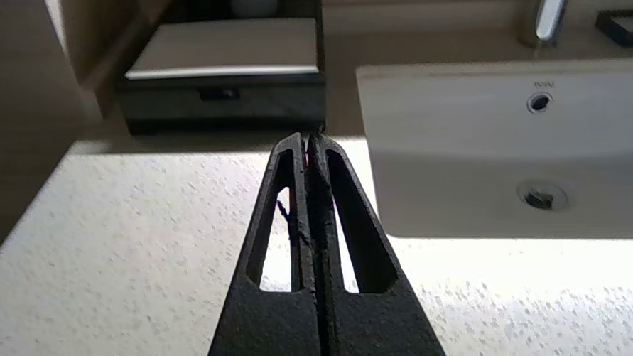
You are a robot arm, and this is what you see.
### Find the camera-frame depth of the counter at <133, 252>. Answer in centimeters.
35.5 centimeters

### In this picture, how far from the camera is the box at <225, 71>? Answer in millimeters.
471 millimeters

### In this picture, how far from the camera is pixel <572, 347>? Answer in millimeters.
290 millimeters

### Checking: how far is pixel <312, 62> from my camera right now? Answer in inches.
18.7 inches

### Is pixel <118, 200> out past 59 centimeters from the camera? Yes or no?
No

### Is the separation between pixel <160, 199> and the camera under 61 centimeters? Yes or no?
Yes

